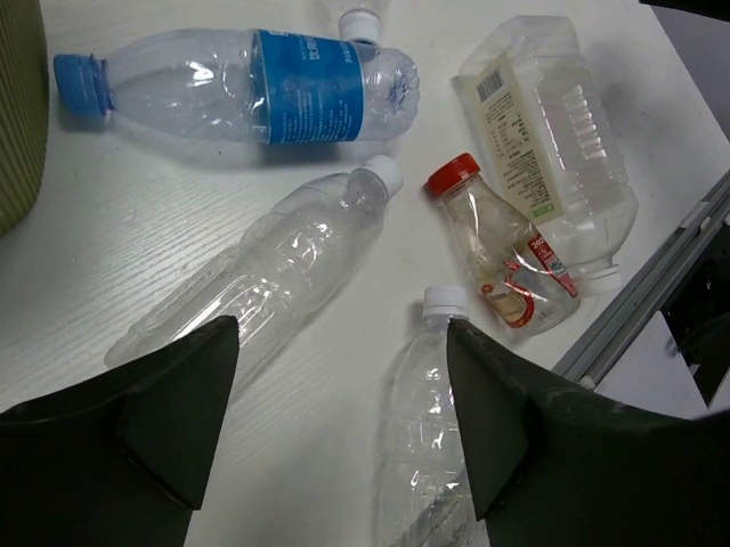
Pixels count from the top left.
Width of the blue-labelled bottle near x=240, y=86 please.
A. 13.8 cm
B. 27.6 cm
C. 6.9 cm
C. 6.9 cm
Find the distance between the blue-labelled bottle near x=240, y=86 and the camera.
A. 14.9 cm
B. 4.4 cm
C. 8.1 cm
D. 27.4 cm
D. 27.4 cm
